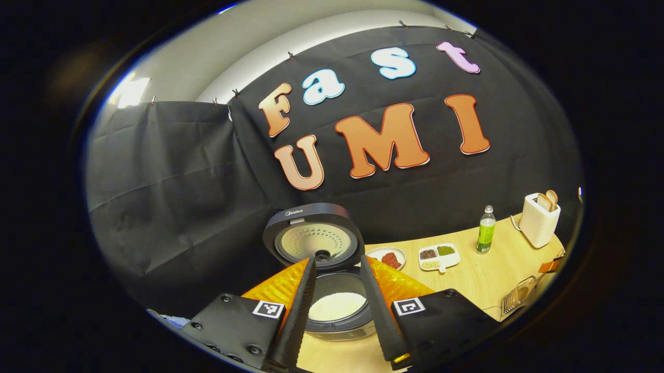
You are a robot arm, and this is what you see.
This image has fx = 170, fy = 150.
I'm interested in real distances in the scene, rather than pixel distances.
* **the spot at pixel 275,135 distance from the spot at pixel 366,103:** 57cm
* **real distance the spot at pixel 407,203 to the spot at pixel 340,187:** 34cm
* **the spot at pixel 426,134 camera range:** 56cm
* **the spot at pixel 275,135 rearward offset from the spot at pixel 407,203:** 23cm
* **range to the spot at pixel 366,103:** 63cm
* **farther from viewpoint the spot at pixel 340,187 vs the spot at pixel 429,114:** the spot at pixel 340,187
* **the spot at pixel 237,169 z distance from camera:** 95cm
